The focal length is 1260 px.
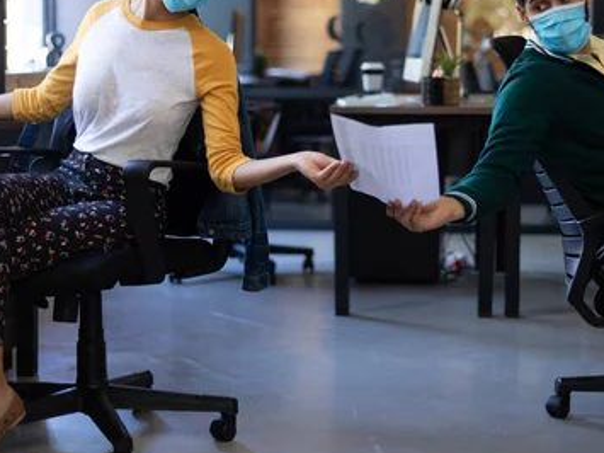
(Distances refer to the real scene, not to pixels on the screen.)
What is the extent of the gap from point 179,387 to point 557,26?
1.50m

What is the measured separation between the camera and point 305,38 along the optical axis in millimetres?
7296

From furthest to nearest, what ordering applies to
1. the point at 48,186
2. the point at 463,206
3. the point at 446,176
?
the point at 446,176 > the point at 48,186 > the point at 463,206

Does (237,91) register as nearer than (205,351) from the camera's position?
Yes

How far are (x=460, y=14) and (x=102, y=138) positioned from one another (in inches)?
96.4

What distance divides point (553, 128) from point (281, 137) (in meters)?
4.20

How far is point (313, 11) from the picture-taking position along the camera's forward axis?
285 inches

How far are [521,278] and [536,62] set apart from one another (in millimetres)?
2678

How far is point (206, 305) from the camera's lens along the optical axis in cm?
489

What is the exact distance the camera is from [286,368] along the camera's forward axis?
3875mm

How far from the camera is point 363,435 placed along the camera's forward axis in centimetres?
319

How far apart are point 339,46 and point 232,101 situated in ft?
14.3

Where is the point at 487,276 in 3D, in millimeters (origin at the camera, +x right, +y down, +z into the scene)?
(683, 185, 4641)

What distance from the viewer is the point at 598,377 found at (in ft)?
10.9

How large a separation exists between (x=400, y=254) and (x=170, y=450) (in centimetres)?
238

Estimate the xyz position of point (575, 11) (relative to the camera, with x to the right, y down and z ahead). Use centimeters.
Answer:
(65, -51, 299)

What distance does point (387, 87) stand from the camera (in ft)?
23.9

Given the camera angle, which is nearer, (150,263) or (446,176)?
(150,263)

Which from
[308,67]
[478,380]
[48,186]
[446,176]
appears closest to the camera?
[48,186]

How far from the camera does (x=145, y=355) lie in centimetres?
406

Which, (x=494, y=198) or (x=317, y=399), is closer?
(x=494, y=198)

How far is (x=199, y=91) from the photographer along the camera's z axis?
301 centimetres

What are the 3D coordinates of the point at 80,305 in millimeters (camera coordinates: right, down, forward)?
(-533, 190, 3070)
